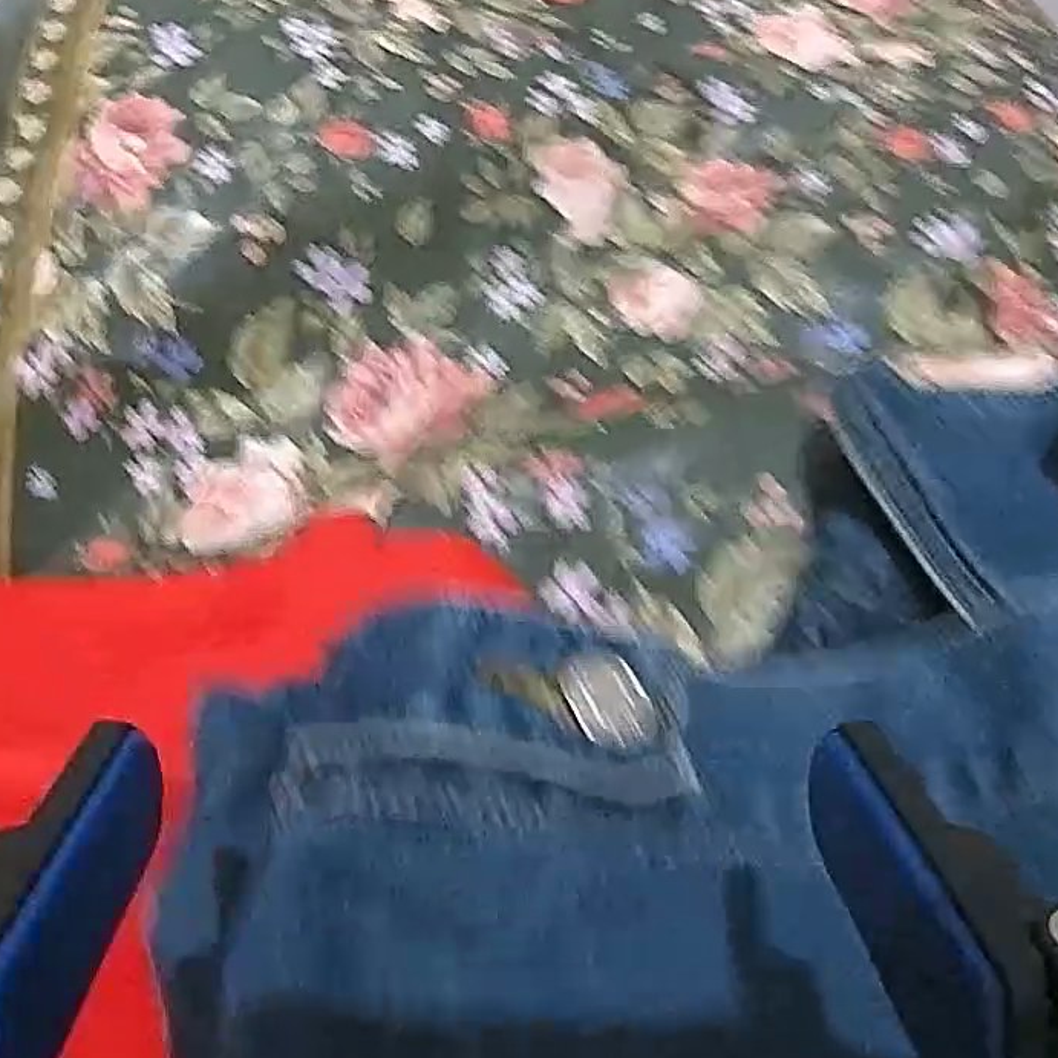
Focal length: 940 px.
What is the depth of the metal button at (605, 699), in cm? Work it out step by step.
Actual size: about 2.0 cm
Edge pixels: (577, 656), (638, 748)
Size in the image = sqrt((638 - 577)^2 + (748 - 656)^2) = 110 px
Distance = focal length * actual size / size in the image = 940 * 2.0 / 110 = 17.1 cm
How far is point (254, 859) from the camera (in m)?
0.15
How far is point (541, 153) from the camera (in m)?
0.39
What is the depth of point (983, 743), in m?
0.17
